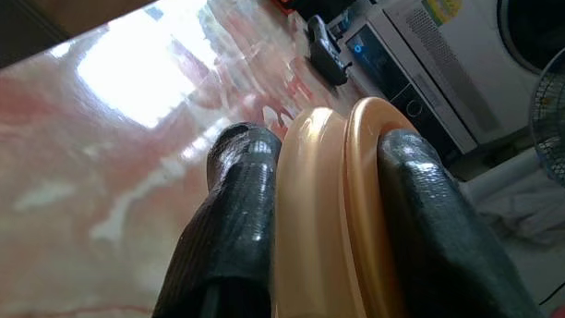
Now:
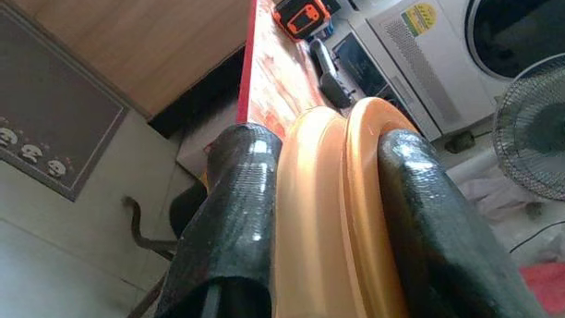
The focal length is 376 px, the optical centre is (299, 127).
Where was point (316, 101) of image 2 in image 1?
[296, 65]
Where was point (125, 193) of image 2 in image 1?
hidden
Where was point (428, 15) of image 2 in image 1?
[453, 0]
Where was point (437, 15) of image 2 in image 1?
[462, 0]
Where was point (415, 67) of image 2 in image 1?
[441, 62]
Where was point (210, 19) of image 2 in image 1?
hidden
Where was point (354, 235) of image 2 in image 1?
on the gripper
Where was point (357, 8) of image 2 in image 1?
[375, 1]
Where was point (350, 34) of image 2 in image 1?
[365, 26]
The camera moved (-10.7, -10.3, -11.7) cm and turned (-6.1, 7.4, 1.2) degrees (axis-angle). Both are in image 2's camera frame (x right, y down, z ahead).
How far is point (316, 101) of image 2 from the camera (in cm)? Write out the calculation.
Match in image 1: (296, 65)
Lens distortion: small
Corrected for the turn = (296, 65) rotated by (6.1, -7.4, -1.2) degrees = (245, 23)
Parallax in y = 23 - 101 = -78 px
Pixels from centre = 23 - 127 = -104 px
Depth = (focal length * move down - pixels from centre * move ahead) / parallax = (376 * (-10.3) - (-104) * (-11.7)) / (-78) = (-3872.8 - 1216.8) / (-78) = -5089.6 / (-78) = 65.3 cm
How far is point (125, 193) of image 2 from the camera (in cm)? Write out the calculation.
Match in image 1: hidden, so can't triangulate
Depth by eye: about 107.6 cm
